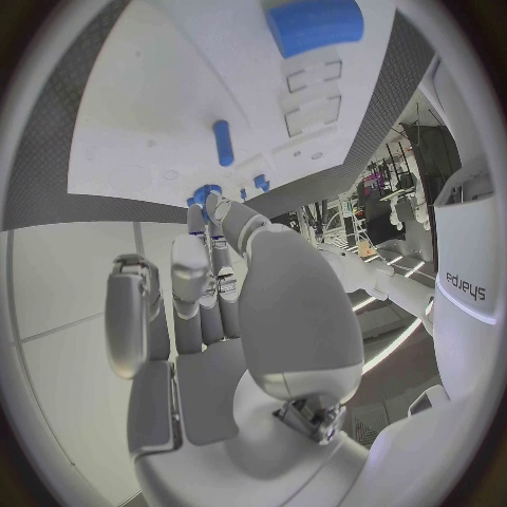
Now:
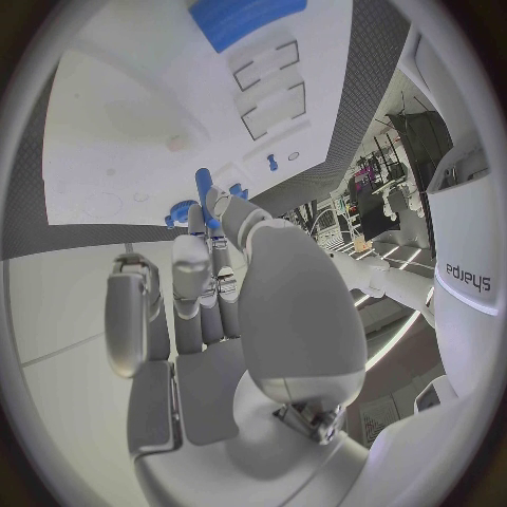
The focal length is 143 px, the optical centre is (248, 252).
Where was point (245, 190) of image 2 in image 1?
[267, 181]
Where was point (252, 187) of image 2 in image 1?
[274, 180]
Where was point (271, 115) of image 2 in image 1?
[309, 118]
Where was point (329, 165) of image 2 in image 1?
[345, 167]
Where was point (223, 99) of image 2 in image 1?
[270, 96]
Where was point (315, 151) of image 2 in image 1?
[336, 154]
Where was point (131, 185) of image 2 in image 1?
[164, 161]
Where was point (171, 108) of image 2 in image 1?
[224, 93]
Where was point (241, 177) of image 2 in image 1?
[267, 169]
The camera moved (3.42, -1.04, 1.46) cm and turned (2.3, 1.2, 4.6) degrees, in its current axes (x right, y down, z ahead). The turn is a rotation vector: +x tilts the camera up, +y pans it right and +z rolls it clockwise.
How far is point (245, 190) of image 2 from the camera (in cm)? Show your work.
Same point in image 1: (267, 181)
Lens distortion: too large to triangulate
Depth ≈ 29.3 cm
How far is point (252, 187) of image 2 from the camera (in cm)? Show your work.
Same point in image 1: (274, 180)
Lens distortion: too large to triangulate
Depth ≈ 30.8 cm
